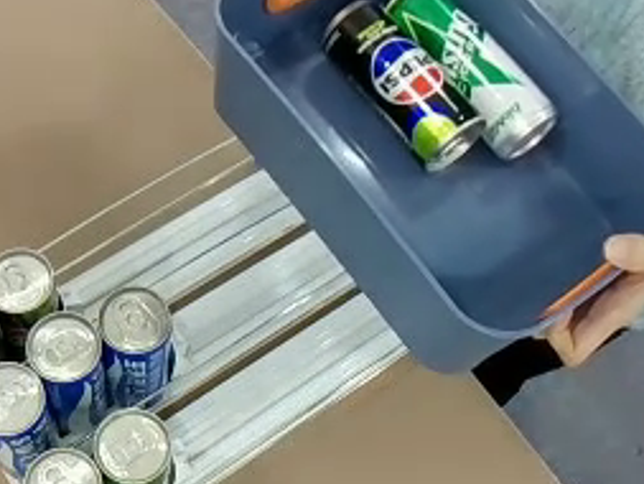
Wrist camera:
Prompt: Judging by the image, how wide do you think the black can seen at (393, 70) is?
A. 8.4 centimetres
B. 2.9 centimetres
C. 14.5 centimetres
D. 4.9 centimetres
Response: D

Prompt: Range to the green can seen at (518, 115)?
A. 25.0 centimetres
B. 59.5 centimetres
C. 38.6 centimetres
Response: B

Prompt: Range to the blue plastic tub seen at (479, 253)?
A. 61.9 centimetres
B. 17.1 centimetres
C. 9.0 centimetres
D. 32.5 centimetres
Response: A

